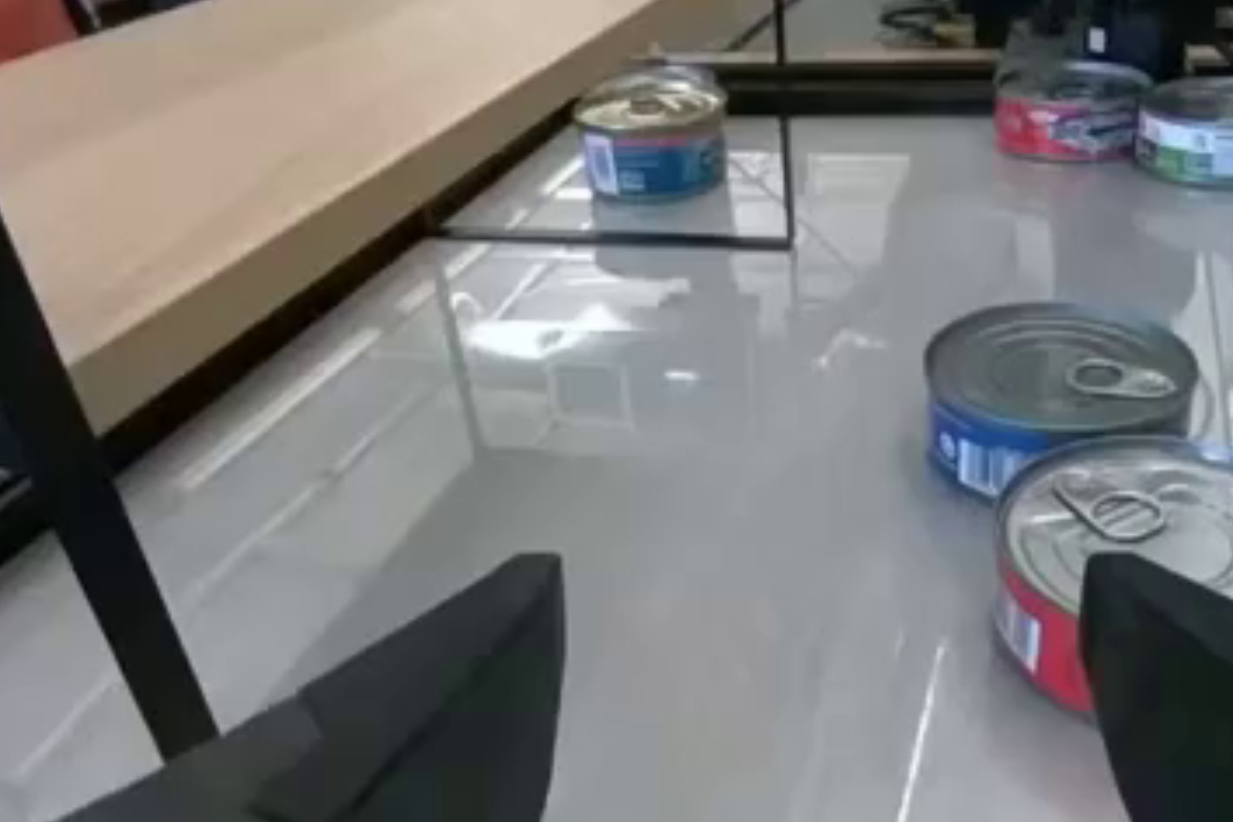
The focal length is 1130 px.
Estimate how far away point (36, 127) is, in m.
0.290
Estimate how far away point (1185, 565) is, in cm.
28.2
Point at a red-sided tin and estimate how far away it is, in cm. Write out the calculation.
Location: (1067, 106)
Edges: (997, 111), (1137, 111)
Size in the image = 1137 - 997 = 140 px
Physical size ≈ 7.4 cm
Distance from the camera = focal length · physical size / size in the image = 1130 · 7.4 / 140 = 59.7 cm
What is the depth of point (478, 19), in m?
0.361
